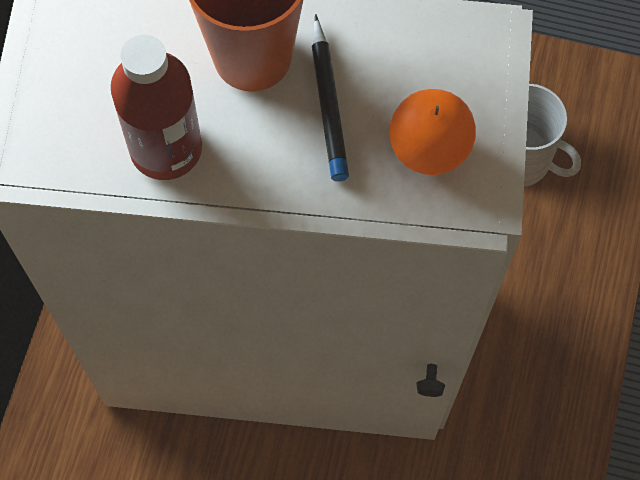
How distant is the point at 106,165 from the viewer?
38.52 inches

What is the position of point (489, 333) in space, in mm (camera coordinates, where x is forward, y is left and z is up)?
(1580, -207, -114)

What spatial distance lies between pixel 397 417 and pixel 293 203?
0.540m

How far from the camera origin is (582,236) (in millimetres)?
1627

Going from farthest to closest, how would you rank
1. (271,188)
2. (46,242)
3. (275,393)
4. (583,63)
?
(583,63)
(275,393)
(46,242)
(271,188)

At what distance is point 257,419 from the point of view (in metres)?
1.525

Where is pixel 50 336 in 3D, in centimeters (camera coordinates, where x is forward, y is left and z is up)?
(157.5, 32.8, -11.7)

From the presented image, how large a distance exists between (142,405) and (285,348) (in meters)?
0.340

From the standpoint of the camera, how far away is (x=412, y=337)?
1169mm

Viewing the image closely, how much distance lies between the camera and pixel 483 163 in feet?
3.217

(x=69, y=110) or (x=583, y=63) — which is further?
(x=583, y=63)

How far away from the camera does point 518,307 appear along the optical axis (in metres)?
1.592

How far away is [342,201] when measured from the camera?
38.13 inches

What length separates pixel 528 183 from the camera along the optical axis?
164.4 centimetres

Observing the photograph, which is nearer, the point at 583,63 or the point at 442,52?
the point at 442,52

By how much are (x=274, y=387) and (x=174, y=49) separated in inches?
18.97

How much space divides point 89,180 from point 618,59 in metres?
0.959

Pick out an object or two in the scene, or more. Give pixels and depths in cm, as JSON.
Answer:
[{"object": "marker", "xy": [329, 105], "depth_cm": 98.3}]
